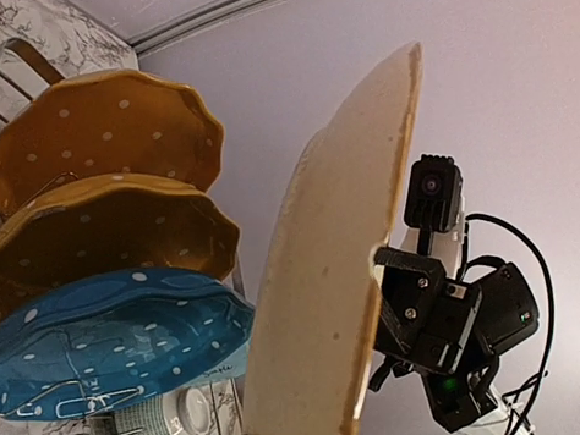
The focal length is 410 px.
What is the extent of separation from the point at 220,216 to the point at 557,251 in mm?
621

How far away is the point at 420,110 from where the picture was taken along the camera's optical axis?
2.133 ft

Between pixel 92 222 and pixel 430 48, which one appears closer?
pixel 92 222

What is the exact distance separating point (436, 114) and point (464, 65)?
10.7cm

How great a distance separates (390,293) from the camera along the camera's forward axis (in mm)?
248

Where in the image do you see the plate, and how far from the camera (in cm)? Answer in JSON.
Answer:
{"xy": [330, 310], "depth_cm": 6.9}

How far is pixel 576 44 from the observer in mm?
602

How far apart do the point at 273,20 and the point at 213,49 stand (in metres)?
0.12

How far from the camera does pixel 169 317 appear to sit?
0.24 metres

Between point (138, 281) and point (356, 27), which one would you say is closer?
point (138, 281)

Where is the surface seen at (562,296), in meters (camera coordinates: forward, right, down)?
(0.612, 0.482, 0.132)

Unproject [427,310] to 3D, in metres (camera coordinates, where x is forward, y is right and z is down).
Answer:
(0.245, 0.087, 0.058)

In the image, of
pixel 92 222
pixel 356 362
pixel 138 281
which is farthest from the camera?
pixel 92 222

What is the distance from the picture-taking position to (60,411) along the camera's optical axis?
0.26 metres

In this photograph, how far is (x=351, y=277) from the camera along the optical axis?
0.07 m

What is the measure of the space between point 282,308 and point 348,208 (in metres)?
0.03

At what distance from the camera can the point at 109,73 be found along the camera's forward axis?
0.793 feet

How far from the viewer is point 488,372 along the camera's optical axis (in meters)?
0.32
